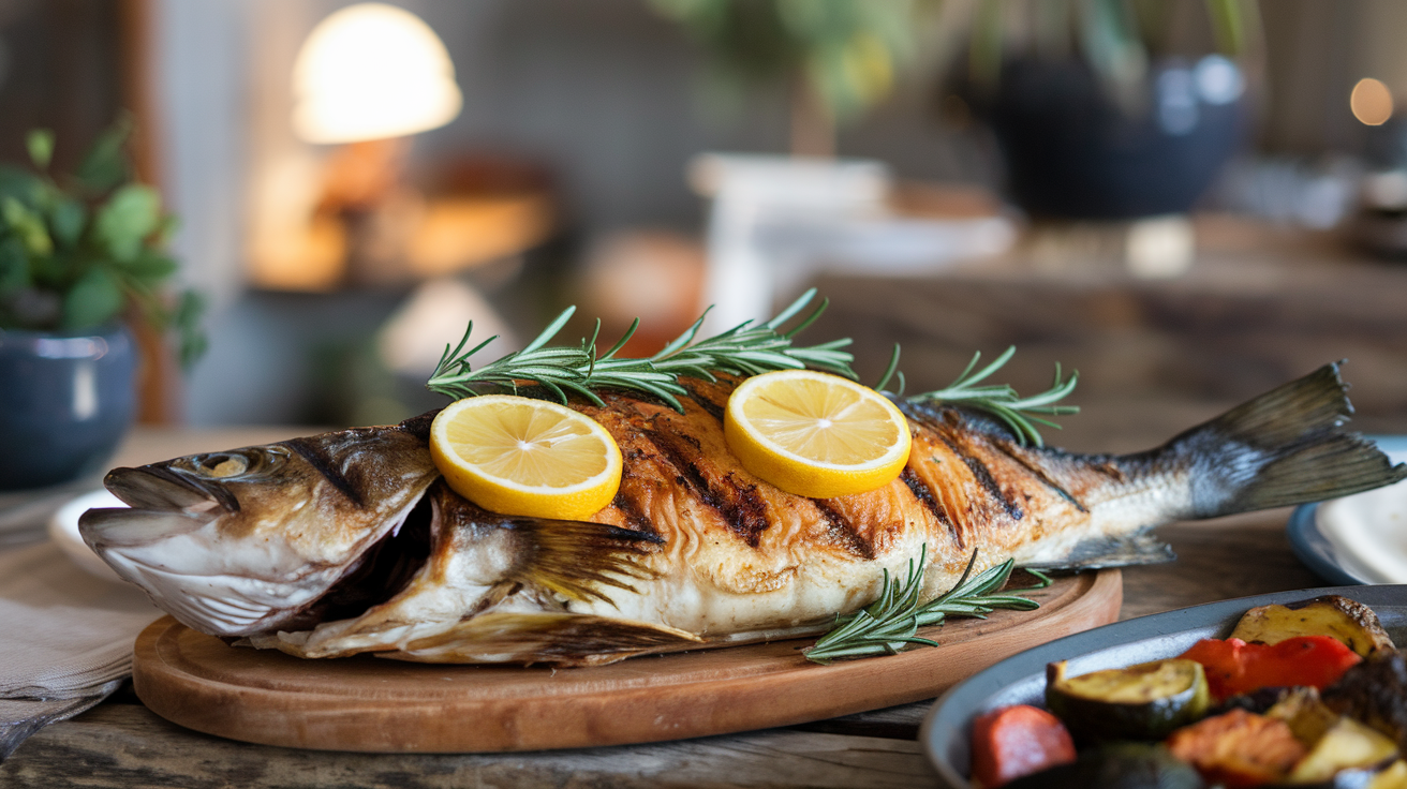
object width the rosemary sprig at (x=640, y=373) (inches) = 1.0
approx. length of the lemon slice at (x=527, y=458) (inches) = 2.4
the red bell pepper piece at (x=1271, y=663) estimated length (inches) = 2.1
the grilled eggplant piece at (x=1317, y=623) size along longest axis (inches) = 1.7
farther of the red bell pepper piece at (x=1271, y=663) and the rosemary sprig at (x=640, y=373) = rosemary sprig
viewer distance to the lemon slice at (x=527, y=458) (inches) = 17.9
